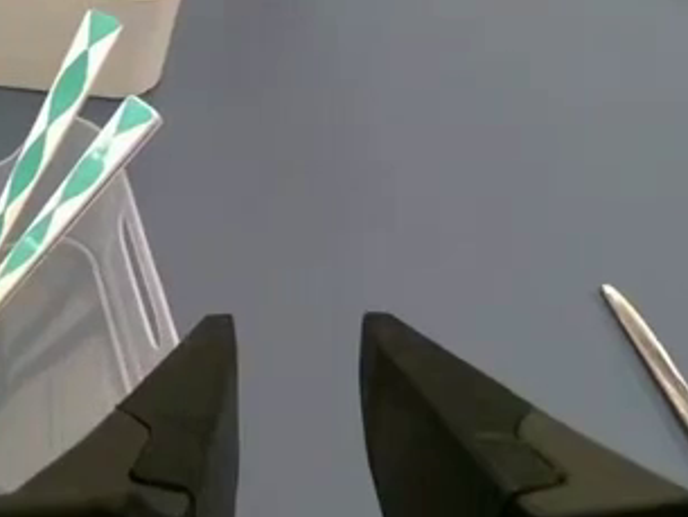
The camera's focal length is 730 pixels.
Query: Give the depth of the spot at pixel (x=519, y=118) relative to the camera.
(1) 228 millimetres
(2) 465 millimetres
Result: 2
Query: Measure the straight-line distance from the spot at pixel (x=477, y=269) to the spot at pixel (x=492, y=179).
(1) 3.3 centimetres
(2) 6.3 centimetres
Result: 2
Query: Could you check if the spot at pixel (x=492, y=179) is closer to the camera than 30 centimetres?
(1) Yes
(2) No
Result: 2
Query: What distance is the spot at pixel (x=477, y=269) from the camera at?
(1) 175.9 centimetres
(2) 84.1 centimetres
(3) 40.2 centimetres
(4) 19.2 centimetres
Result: 3
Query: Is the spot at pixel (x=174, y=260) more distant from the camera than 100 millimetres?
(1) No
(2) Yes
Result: 2
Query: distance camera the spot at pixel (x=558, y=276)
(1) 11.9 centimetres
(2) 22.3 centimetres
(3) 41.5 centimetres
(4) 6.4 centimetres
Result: 3
